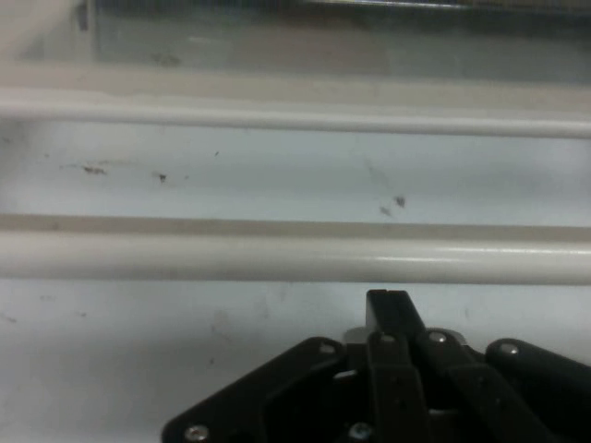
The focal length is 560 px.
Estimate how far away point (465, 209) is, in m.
0.300
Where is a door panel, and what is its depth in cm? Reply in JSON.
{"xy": [277, 175], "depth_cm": 30.7}
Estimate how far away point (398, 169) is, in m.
0.313
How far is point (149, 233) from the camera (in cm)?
16.2
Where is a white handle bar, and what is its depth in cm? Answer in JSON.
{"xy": [231, 257], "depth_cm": 16.3}
